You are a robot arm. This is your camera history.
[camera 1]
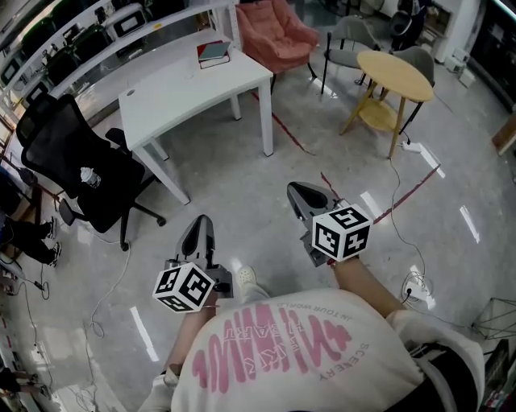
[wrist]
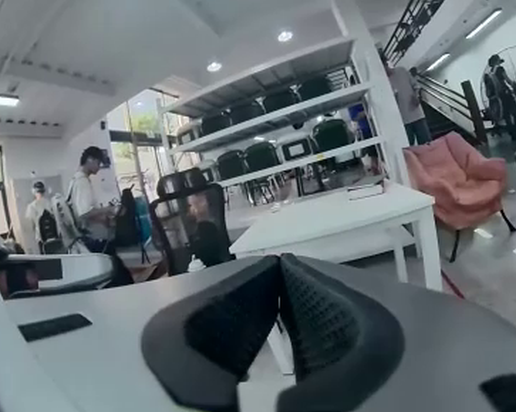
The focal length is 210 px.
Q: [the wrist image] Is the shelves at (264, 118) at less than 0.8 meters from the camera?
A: No.
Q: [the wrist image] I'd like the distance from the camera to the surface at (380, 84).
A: 1.36 meters.
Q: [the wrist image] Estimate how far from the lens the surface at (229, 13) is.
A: 1.97 meters.
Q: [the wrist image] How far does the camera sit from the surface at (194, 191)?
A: 1.58 meters.
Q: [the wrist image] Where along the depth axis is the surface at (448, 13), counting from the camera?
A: 2.33 meters.
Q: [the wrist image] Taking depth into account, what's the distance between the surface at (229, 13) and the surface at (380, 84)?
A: 2.06 meters.
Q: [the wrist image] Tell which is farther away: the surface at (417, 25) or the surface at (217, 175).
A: The surface at (417, 25).
